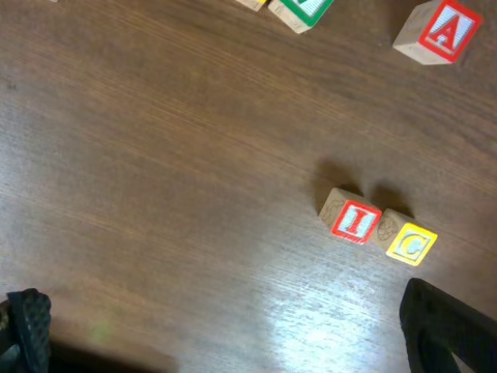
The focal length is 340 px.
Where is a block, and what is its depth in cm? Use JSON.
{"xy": [349, 213], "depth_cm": 24.8}
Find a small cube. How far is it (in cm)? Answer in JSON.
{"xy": [404, 238], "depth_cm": 25.5}
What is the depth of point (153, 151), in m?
0.26
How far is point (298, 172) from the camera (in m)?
0.27
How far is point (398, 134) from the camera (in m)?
0.26
